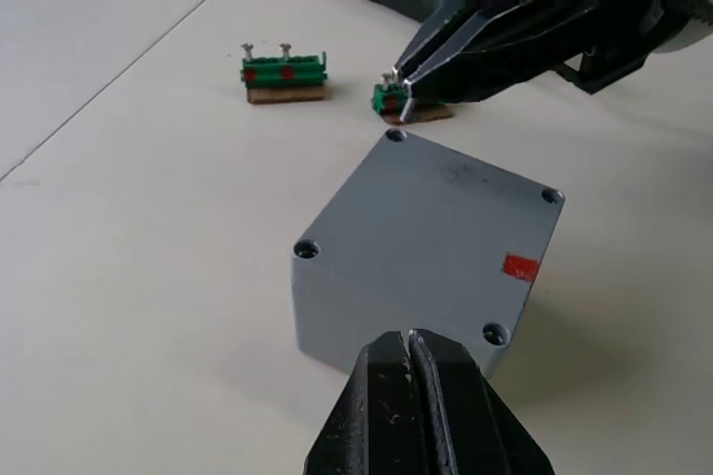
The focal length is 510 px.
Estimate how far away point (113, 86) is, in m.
0.286
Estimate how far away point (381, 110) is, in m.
0.284
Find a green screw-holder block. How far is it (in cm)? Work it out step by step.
Position in the image: (273, 71)
Endpoints: (240, 73), (324, 68)
Span in pixels = √((324 − 240)² + (73 − 68)²) = 84 px
Physical span ≈ 4.7 cm
Distance from the camera = focal length × physical span ÷ span in pixels = 510 × 4.7 ÷ 84 = 28.5 cm
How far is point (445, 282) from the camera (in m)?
0.151
